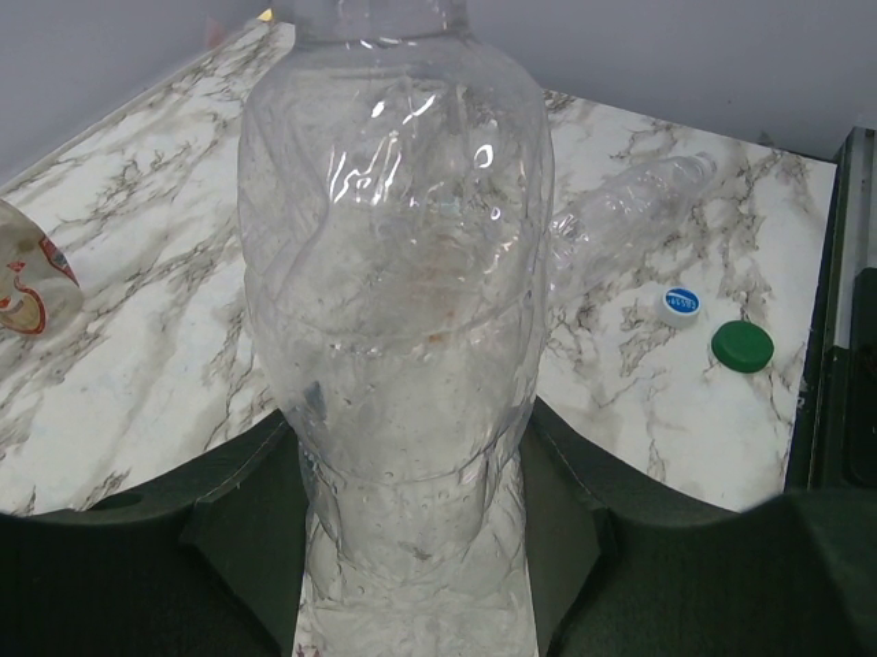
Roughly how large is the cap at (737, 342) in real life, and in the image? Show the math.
True size ≈ 3.8 cm
Edges: (719, 330), (766, 362)
Size in pixels = sqrt((766 - 719)^2 + (362 - 330)^2) = 57 px
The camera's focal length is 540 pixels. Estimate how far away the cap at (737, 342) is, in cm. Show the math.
Distance = focal length * true size / size in pixels = 540 * 3.8 / 57 = 36.0 cm
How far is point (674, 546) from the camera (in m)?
0.048
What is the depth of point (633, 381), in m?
0.384
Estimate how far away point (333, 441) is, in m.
0.112
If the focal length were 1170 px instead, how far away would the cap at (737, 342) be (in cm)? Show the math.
Distance = focal length * true size / size in pixels = 1170 * 3.8 / 57 = 78.0 cm
